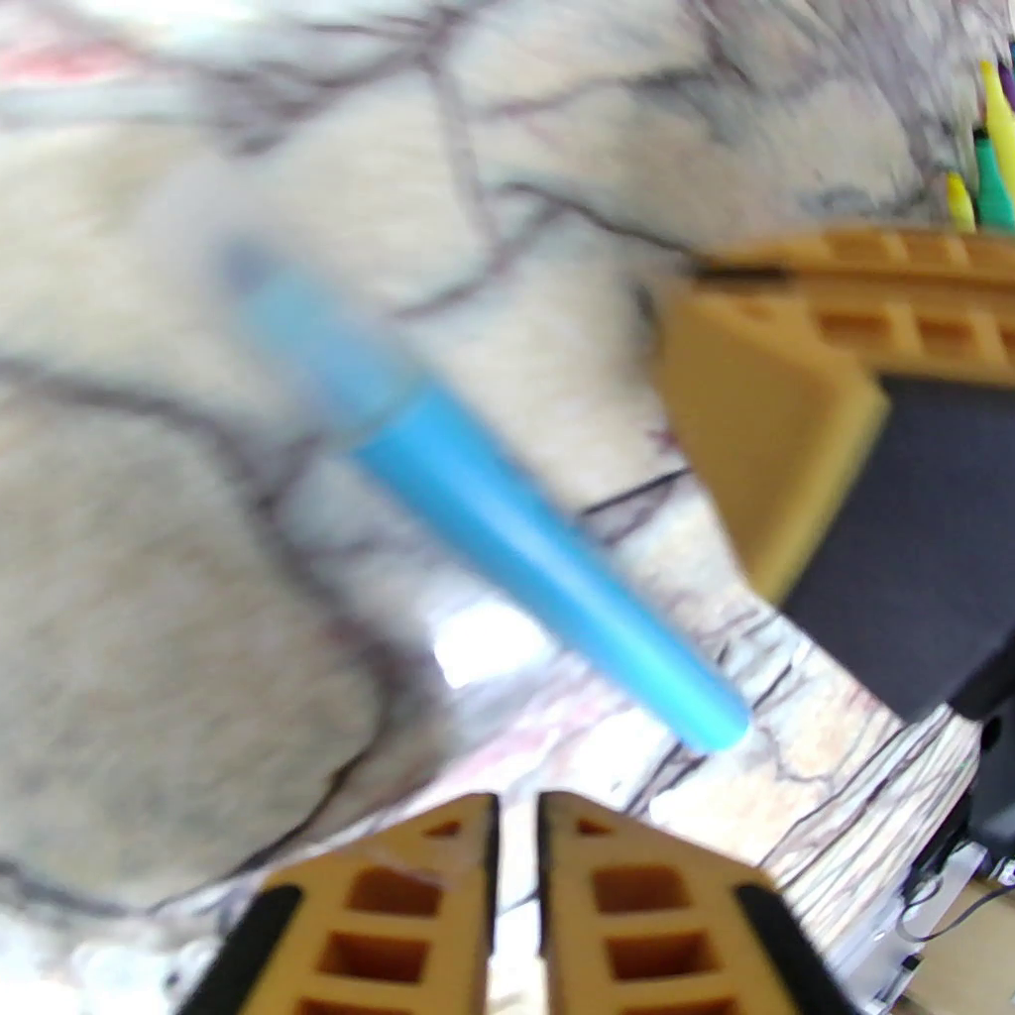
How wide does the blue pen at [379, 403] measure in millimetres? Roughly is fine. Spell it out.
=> twelve millimetres
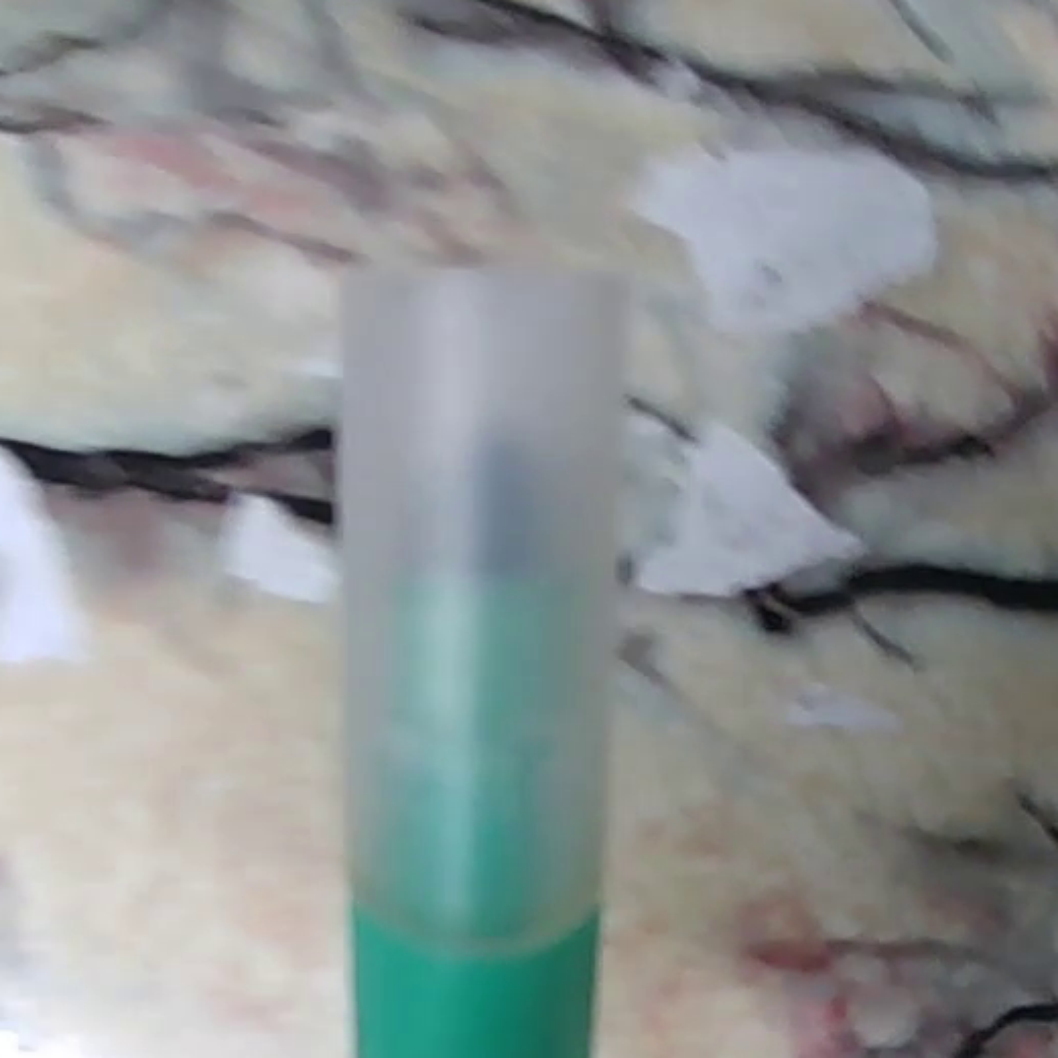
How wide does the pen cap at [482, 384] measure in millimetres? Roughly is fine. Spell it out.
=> fourteen millimetres
